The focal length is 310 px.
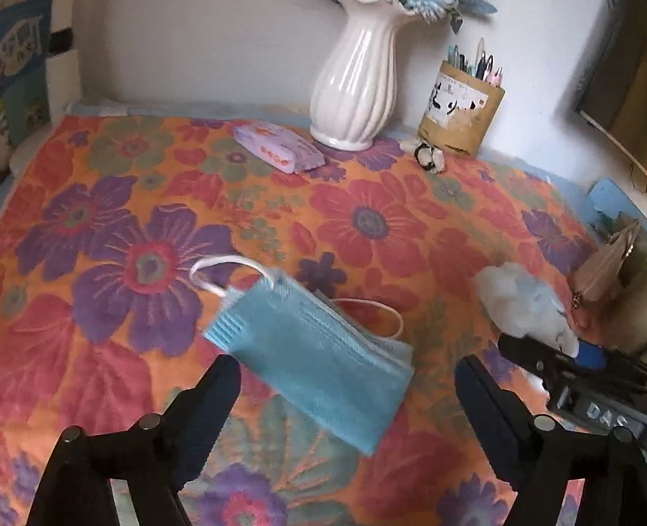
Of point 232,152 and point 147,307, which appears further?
point 232,152

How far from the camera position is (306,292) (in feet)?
0.492

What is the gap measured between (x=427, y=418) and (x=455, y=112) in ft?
1.201

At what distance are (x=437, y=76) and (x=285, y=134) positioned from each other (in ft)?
0.816

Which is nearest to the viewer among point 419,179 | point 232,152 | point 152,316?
point 152,316

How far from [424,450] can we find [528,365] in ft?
0.248

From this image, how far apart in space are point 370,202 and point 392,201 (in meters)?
0.021

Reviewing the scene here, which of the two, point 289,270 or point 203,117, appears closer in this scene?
point 289,270

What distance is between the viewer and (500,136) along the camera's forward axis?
460 mm

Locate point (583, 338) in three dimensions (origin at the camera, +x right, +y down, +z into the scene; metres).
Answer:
(0.241, 0.069, 0.205)

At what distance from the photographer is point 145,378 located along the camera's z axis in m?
0.128

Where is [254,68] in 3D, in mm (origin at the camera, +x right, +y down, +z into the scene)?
(-94, -255, 341)

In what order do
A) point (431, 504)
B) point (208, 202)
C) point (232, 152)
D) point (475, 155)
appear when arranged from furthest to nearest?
1. point (475, 155)
2. point (232, 152)
3. point (208, 202)
4. point (431, 504)

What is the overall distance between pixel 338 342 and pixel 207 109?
0.338 m

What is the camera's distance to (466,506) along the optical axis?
0.357 ft

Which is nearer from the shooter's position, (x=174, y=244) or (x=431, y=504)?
(x=431, y=504)

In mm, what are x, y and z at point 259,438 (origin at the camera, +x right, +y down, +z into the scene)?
(-30, 79, 123)

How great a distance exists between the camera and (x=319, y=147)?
12.24 inches

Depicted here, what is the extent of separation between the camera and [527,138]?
463mm

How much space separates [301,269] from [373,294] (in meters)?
0.049

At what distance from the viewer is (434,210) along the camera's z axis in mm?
278

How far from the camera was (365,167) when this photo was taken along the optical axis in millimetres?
301

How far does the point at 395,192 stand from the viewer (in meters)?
0.279
